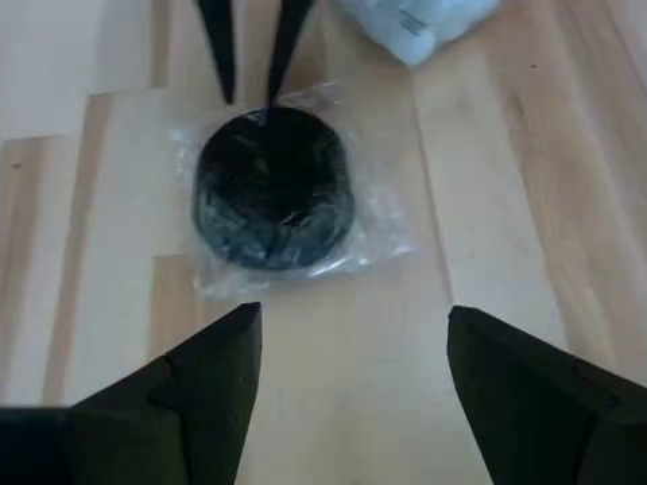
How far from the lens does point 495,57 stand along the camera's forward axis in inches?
9.58

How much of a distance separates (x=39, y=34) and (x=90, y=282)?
168 millimetres

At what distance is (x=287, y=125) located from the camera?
219 millimetres

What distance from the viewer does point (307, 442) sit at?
0.564ft

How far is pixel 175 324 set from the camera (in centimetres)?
19.1

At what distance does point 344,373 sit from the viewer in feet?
0.596

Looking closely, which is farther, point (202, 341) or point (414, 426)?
point (414, 426)

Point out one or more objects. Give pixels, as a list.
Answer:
- small clear packet (417, 20)
- clear plastic bag (272, 189)

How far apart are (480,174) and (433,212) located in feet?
0.105

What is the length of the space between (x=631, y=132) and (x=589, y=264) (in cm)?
7.9

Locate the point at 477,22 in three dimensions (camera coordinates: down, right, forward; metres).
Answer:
(-0.122, 0.086, 0.244)

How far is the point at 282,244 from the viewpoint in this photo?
19.8cm

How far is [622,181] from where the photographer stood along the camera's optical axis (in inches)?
8.38

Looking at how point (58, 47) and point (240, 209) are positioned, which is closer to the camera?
point (240, 209)

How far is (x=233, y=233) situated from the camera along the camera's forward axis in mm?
202

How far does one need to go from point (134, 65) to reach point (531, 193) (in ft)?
0.739

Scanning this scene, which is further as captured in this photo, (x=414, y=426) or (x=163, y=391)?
(x=414, y=426)

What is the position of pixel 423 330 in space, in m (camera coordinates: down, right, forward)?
(0.038, 0.043, 0.188)
